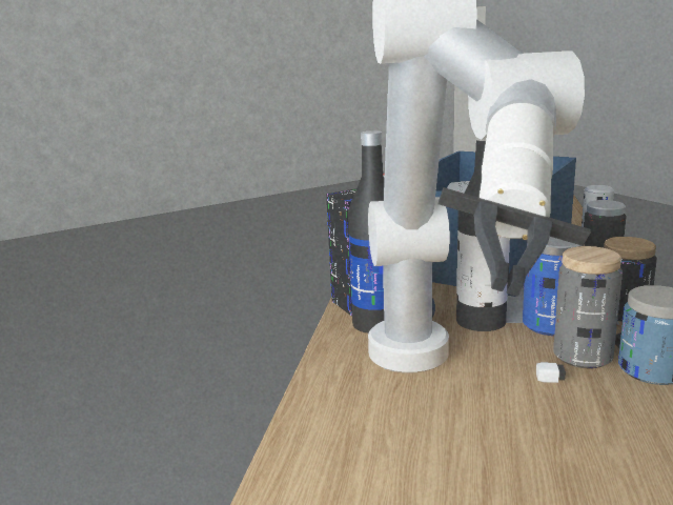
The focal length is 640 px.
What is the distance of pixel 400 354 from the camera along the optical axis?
85.1 centimetres

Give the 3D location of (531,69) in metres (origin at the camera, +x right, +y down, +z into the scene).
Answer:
(0.193, -0.181, 0.634)

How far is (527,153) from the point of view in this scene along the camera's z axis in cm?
54.2

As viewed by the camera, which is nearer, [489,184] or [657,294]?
[489,184]

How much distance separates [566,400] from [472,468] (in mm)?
185

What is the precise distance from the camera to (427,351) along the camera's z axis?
2.793ft

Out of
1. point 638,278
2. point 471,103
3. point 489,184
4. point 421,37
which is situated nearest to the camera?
point 489,184

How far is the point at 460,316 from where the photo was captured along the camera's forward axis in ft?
3.240

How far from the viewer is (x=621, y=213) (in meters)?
1.105

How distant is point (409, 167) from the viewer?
2.471 feet

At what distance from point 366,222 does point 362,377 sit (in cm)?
22.1

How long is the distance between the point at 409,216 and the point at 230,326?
6.187 feet

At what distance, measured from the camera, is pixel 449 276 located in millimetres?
1145

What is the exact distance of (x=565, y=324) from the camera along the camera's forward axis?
2.781 ft

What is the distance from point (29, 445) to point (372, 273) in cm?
142.4

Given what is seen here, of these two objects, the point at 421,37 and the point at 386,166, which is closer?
the point at 421,37

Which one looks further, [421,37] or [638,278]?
[638,278]

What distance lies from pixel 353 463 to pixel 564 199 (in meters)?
0.821

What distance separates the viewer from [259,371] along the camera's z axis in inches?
87.27

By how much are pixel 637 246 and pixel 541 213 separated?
1.707 ft

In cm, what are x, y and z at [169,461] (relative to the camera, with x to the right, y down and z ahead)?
(-46.1, 57.7, 176.4)

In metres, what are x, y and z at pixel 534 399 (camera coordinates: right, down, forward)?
(0.244, 0.181, 0.789)

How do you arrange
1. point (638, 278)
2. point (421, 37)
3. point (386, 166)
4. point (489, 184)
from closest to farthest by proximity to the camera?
point (489, 184)
point (421, 37)
point (386, 166)
point (638, 278)
